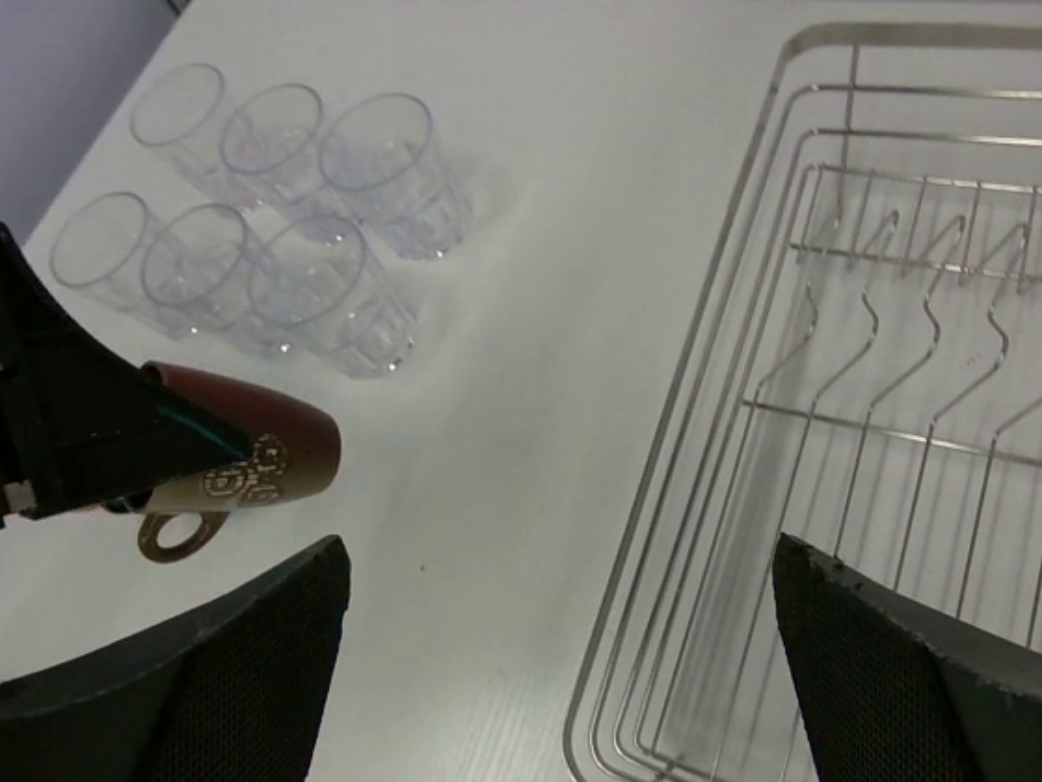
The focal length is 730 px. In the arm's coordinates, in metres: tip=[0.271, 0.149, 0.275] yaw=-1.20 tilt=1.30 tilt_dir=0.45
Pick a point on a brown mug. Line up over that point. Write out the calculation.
Brown mug: at (291, 466)
Spot straight below the gripper: (693, 687)
Offset right in the image ~ -0.171 m
Offset up in the image ~ 0.093 m
Image right, in the arm's axes = (cos(yaw), sin(yaw)) = (cos(-1.20), sin(-1.20)) = (0.362, -0.932)
Image up, in the arm's axes = (-sin(yaw), cos(yaw)) = (0.932, 0.362)
Move = offset right * image right + offset up * image up = -0.171 * (0.362, -0.932) + 0.093 * (0.932, 0.362) = (0.025, 0.193) m
Goal = tip + move = (0.271, 0.149) + (0.025, 0.193) = (0.296, 0.342) m
Distance to move = sqrt(0.025**2 + 0.193**2) = 0.195 m
Lined up before moving (within 0.02 m)? 0.195 >= 0.02, so no
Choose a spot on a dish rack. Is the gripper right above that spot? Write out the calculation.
Dish rack: at (918, 382)
Spot straight below the gripper: (693, 687)
Offset right in the image ~ 0.140 m
Offset up in the image ~ 0.160 m
Image right, in the arm's axes = (cos(yaw), sin(yaw)) = (cos(-1.20), sin(-1.20)) = (0.362, -0.932)
Image up, in the arm's axes = (-sin(yaw), cos(yaw)) = (0.932, 0.362)
Move = offset right * image right + offset up * image up = 0.140 * (0.362, -0.932) + 0.160 * (0.932, 0.362) = (0.200, -0.073) m
Goal = tip + move = (0.271, 0.149) + (0.200, -0.073) = (0.471, 0.076) m
Distance to move = sqrt(0.200**2 + (-0.073)**2) = 0.213 m
Lined up (within 0.02 m)? 0.213 >= 0.02, so no
